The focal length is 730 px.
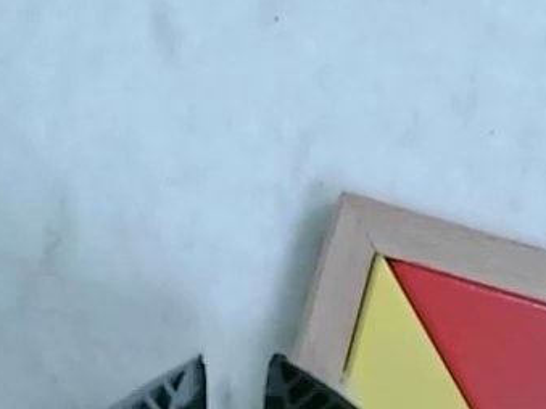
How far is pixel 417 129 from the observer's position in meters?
0.151

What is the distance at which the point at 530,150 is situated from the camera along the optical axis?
0.153 m

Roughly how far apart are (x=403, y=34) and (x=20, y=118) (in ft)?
0.261

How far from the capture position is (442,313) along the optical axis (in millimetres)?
138

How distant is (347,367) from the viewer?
0.444 feet

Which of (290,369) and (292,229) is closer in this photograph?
(290,369)

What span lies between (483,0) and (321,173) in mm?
50

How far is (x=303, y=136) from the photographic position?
14.9cm

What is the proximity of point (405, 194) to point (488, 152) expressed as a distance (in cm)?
1.9

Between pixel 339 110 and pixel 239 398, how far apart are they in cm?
6.2

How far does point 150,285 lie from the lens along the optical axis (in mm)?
143

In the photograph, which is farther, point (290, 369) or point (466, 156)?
point (466, 156)

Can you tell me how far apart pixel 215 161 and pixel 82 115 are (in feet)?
0.092

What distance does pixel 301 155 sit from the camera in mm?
149

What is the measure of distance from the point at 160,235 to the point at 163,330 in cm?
1.9

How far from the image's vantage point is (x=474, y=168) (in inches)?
5.95

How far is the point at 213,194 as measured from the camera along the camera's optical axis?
0.146m

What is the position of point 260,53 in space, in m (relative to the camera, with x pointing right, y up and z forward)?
(-0.003, 0.031, 0.151)

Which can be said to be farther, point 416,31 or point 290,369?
point 416,31

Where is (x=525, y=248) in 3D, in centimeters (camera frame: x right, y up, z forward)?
(4.9, -0.9, 14.2)

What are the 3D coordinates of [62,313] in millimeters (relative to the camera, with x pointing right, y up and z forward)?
(-42, -21, 141)
